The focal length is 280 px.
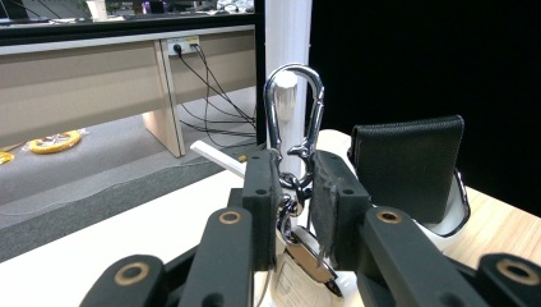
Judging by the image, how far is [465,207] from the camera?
0.822 feet

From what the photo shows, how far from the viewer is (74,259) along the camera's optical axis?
11.30 inches

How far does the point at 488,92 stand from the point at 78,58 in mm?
1460

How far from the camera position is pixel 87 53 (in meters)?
1.168

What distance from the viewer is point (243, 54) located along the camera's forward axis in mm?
1611

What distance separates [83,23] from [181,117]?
1316mm

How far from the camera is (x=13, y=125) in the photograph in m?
1.118

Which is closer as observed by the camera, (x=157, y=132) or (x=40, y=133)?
(x=40, y=133)

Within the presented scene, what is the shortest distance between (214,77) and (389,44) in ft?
3.228

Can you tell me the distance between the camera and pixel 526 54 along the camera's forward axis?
2.055 feet

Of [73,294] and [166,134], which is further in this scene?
[166,134]

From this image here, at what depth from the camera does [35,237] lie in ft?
3.715

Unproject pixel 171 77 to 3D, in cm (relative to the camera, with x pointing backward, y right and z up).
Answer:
(-141.7, -50.1, 38.7)

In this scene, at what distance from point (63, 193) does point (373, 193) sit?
5.240 ft

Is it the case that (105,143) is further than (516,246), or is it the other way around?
(105,143)

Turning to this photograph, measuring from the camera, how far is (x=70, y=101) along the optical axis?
120.2 cm

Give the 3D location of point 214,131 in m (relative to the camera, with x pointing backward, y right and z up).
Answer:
(-1.948, -0.380, 0.153)
